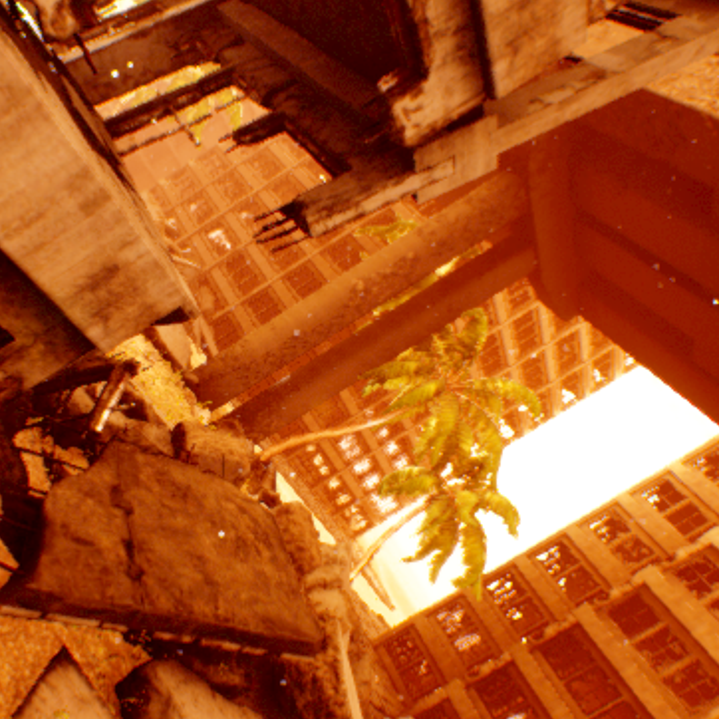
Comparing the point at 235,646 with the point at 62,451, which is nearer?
the point at 235,646

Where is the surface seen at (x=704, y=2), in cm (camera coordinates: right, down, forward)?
(272, -288, 583)

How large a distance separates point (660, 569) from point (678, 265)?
12960mm

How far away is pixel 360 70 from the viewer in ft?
18.9

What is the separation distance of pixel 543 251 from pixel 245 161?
108 feet

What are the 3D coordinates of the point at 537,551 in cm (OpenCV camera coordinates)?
(881, 990, 3392)

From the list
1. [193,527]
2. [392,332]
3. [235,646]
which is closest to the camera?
[235,646]

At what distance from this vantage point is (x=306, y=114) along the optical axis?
5.89 m

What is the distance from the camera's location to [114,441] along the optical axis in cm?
725

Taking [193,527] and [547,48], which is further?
[193,527]

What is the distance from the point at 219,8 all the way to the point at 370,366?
58.6 feet

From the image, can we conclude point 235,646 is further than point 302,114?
Yes

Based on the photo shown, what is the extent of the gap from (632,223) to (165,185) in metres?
41.8

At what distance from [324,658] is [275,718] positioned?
95 centimetres

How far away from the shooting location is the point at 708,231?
19160 millimetres

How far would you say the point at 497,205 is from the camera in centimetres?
2299

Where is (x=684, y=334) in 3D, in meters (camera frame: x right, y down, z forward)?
(11.12, -0.78, 24.48)

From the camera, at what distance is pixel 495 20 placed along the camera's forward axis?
3.97 meters

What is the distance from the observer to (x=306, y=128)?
570cm

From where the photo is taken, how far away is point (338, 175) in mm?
5188

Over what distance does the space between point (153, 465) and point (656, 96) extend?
16.2 m

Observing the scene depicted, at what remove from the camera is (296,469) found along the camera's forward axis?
46.2m

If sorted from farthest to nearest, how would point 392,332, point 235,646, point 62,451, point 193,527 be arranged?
point 392,332
point 62,451
point 193,527
point 235,646
